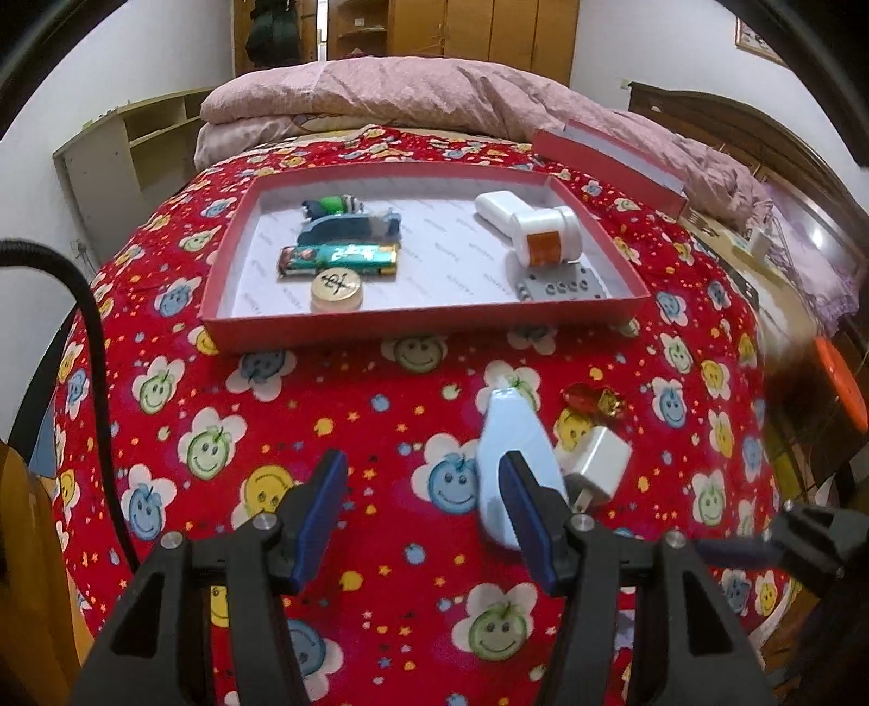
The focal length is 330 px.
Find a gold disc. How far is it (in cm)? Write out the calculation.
Position in the image: (337, 291)
Endpoints: (310, 290), (363, 290)
Size in the image = 363 − 310 = 53 px
Real size ≈ 3.1 cm
Depth = focal length × real size ÷ size in the image = 330 × 3.1 ÷ 53 = 19.3 cm
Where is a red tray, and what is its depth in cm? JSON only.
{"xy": [419, 326], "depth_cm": 17.6}
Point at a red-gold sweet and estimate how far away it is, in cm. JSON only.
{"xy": [592, 399], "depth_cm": 16.4}
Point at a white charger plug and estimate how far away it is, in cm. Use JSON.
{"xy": [595, 462], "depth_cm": 13.1}
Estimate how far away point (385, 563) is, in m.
0.125
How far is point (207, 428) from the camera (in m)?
0.148
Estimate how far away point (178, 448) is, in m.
0.139
